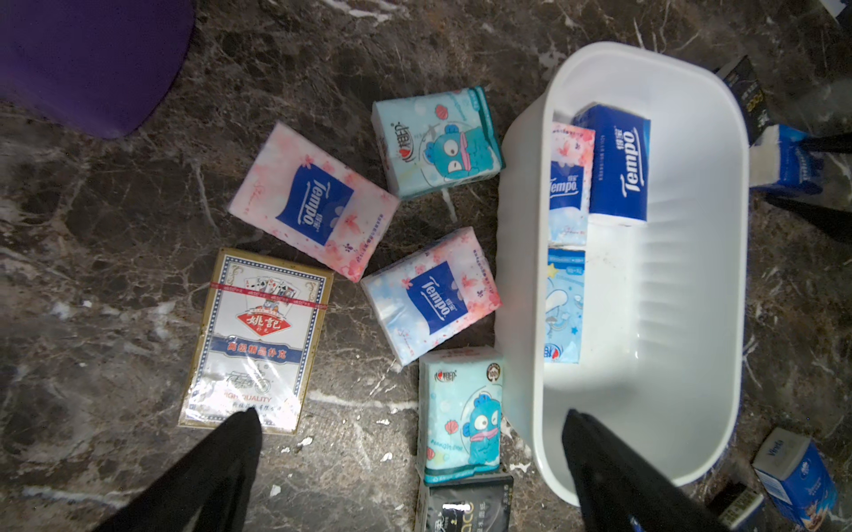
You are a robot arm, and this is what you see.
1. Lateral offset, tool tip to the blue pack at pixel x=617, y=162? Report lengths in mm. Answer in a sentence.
Compared with the fingertips, the blue pack at pixel x=617, y=162 sits off to the side by 138 millimeters right.
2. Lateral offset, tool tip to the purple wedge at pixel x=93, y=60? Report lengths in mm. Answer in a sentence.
Compared with the fingertips, the purple wedge at pixel x=93, y=60 sits off to the side by 133 millimeters left.
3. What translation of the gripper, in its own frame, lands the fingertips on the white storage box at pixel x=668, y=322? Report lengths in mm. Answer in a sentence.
The fingertips will meet the white storage box at pixel x=668, y=322 after a gripper-frame move of 199 millimeters right, 62 millimeters down and 127 millimeters forward.
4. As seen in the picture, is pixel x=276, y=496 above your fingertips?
No.
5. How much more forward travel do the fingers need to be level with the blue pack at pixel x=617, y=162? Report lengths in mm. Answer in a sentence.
The approach depth from the fingertips to the blue pack at pixel x=617, y=162 is about 150 millimeters.
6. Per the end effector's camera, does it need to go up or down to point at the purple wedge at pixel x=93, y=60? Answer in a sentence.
To be aimed dead at the purple wedge at pixel x=93, y=60, I should move in my camera view up.
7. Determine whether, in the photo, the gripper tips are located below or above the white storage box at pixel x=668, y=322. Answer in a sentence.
In the photo, the gripper tips are below the white storage box at pixel x=668, y=322.
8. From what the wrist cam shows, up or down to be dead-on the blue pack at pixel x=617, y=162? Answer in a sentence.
For the fingers to point right at the blue pack at pixel x=617, y=162, the wrist-cam view says move up.
